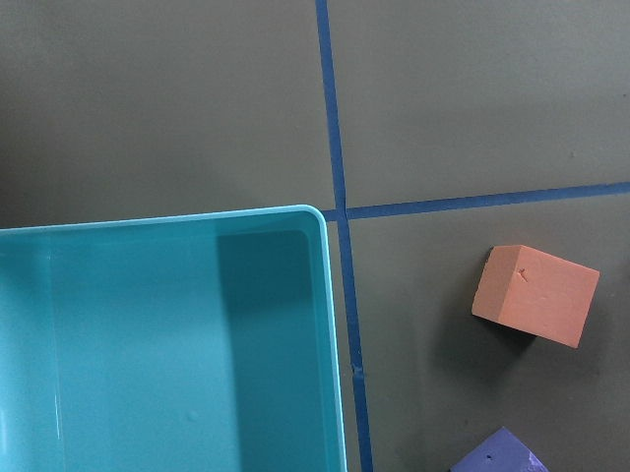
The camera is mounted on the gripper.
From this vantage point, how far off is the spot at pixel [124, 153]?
392 mm.
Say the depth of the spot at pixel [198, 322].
388 mm.
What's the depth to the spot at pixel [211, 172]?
393 mm.
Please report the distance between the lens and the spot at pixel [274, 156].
395 mm.
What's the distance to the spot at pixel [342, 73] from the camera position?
398 mm.
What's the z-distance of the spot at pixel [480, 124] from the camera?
400 mm.
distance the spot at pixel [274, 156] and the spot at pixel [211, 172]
56 mm.
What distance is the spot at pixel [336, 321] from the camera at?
394 mm.
